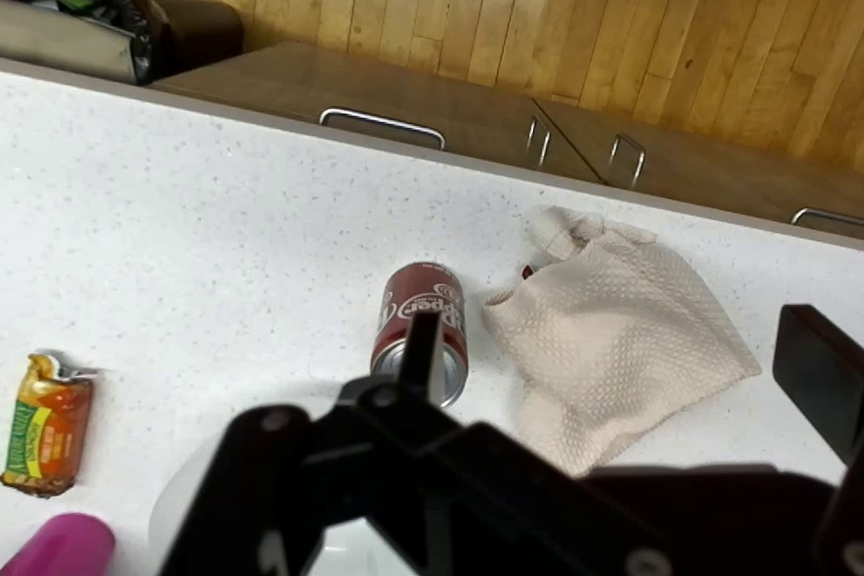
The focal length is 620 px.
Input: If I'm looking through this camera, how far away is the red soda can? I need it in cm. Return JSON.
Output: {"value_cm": 39.9}
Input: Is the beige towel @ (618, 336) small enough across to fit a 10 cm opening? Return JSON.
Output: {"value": false}
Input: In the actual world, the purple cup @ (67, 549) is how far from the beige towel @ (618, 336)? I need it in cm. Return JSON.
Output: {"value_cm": 44.5}
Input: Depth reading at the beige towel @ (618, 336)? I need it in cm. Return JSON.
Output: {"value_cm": 42.6}
